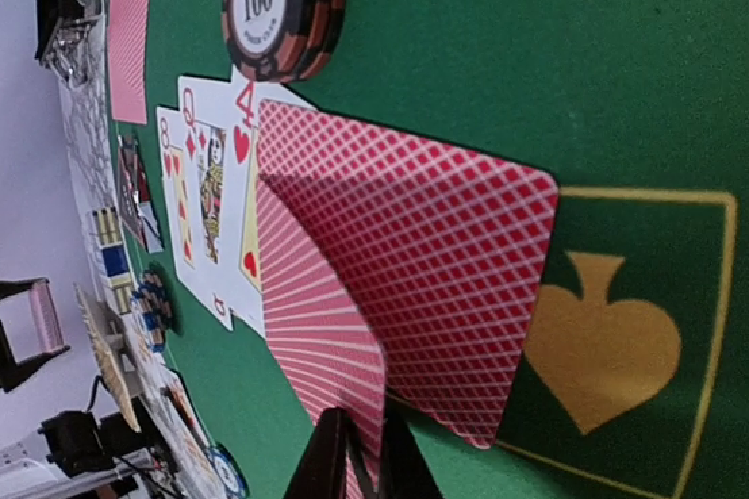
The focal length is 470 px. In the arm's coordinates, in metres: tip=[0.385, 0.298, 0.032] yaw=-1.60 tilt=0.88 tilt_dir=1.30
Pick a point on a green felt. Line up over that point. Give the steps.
Green felt: pixel (596, 29)
Where the gripper would land: (360, 426)
Offset right in the picture ~ 0.034 m
Offset up in the picture ~ 0.081 m
Picture right, in the arm's axes = (cos(yaw), sin(yaw)) = (cos(-1.60), sin(-1.60)) = (-0.029, -1.000)
Picture up, in the arm's axes = (-sin(yaw), cos(yaw)) = (1.000, -0.029)
Move = offset right * picture right + offset up * picture up = 0.034 * (-0.029, -1.000) + 0.081 * (1.000, -0.029) = (0.080, -0.036) m
Goal = tip + move = (0.385, 0.298) + (0.080, -0.036) = (0.465, 0.262) m
Length of the move = sqrt(0.080**2 + (-0.036)**2) = 0.088 m
Lined up before the move (within 0.02 m)? 0.088 >= 0.02, so no
